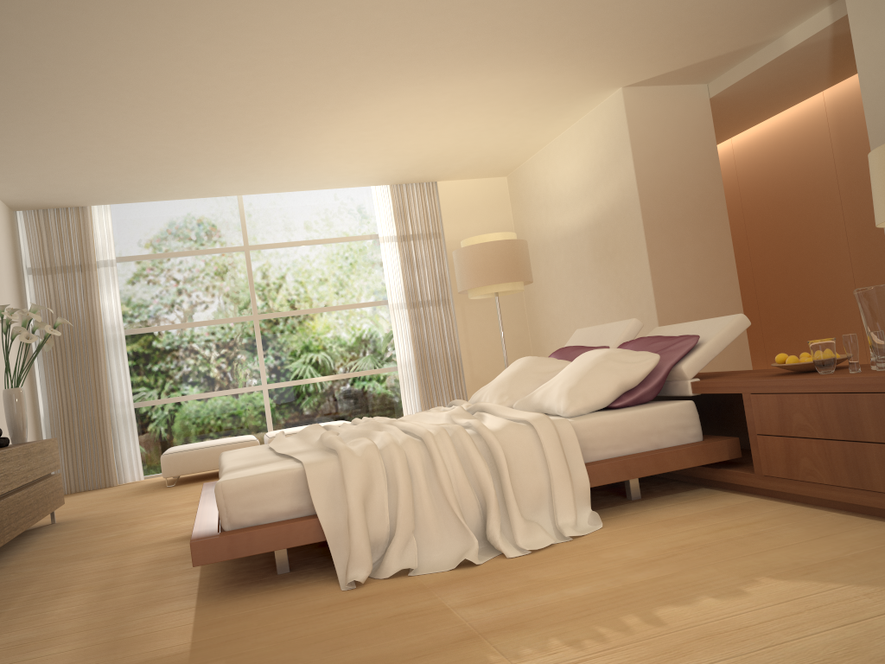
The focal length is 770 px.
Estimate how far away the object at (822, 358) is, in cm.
318.3
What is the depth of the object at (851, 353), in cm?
303.3
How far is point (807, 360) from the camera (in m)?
3.400
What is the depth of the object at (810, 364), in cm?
342.7
